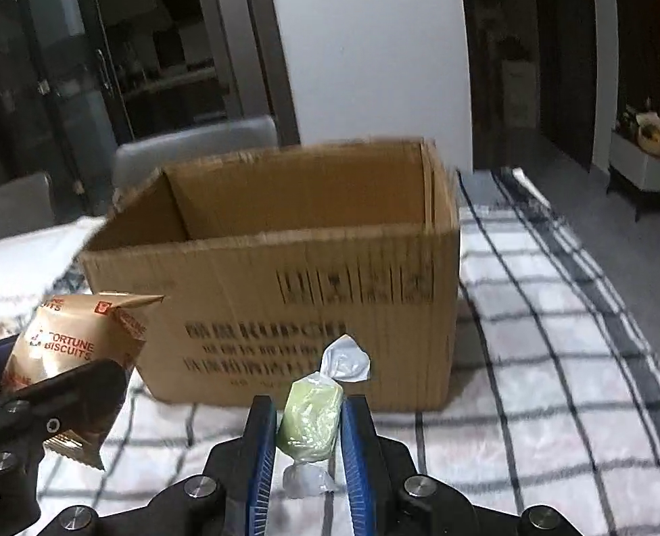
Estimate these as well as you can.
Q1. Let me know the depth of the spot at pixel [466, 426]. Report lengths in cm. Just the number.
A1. 26.6

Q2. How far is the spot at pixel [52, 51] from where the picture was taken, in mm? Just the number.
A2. 1286

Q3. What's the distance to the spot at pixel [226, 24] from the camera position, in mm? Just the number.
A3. 1352

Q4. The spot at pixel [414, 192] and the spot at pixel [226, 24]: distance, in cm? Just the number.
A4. 140.7

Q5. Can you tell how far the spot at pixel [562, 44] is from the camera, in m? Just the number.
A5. 2.355

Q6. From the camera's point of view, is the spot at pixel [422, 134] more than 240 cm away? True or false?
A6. False.

